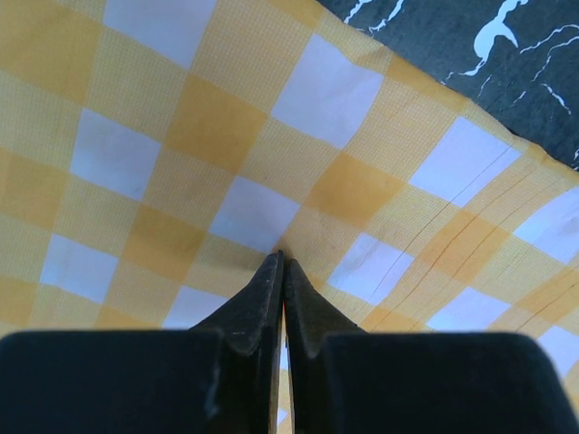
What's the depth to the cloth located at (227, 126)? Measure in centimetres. I'd estimate 12.0cm.
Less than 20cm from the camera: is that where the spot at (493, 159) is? Yes.
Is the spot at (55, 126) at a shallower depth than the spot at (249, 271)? Yes.
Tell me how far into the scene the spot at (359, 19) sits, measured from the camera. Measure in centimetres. It's about 11.0cm away.
